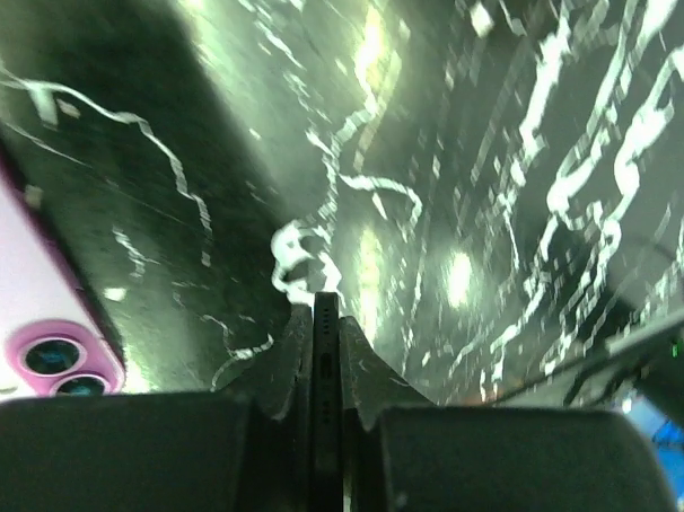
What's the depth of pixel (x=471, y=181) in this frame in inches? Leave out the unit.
6.7
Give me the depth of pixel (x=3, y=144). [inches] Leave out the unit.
3.8
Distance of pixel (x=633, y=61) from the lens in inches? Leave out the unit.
6.8
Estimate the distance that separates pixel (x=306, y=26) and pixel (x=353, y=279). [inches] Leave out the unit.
3.7
